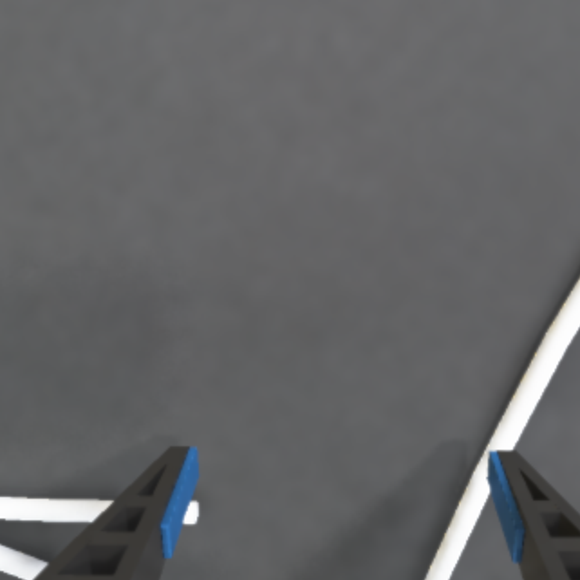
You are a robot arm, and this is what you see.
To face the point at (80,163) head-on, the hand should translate 6.1 cm to the left and 6.6 cm up.
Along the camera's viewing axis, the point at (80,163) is 14.7 cm out.
